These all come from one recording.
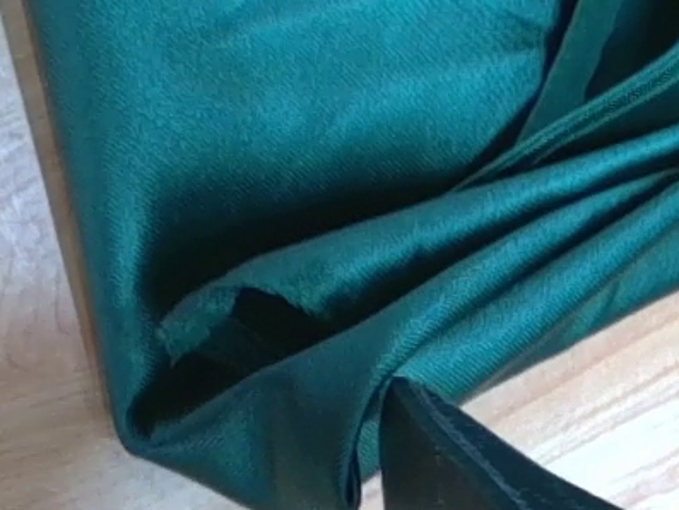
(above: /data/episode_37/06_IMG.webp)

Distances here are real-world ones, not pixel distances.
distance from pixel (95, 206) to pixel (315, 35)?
Approx. 1.9 inches.
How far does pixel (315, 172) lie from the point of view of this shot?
Approx. 7.2 inches.
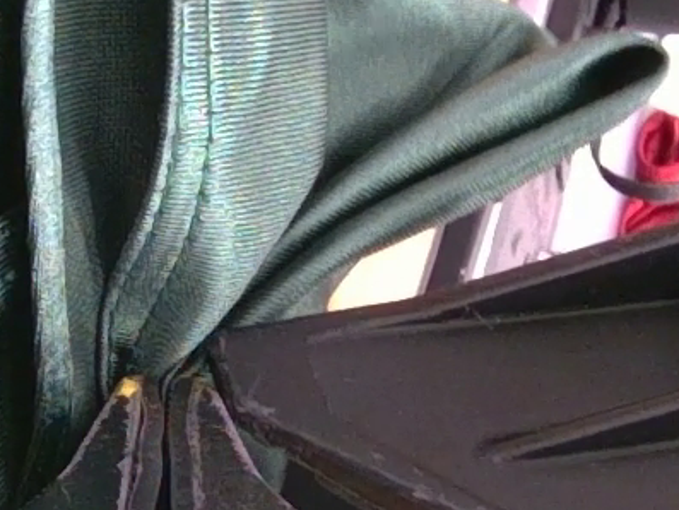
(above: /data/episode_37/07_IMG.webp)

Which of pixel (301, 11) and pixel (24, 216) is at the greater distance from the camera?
Pixel (301, 11).
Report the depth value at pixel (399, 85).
Approx. 7.2 inches.
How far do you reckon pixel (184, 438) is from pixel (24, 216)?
Approx. 1.3 inches.
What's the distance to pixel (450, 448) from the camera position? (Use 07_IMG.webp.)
Approx. 5.7 inches.
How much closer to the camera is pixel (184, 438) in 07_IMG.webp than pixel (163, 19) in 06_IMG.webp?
1.9 inches.
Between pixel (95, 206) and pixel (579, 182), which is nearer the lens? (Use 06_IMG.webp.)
Pixel (95, 206).
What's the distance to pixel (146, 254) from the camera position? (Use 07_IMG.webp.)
Approx. 5.5 inches.
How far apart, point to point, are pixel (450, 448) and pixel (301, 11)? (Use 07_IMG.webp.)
Approx. 2.6 inches.
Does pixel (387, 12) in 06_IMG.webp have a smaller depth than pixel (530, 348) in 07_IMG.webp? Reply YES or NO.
NO.
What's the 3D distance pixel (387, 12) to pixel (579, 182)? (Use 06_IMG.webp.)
Approx. 1.8 inches.
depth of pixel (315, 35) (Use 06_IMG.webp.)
Approx. 7.2 inches.
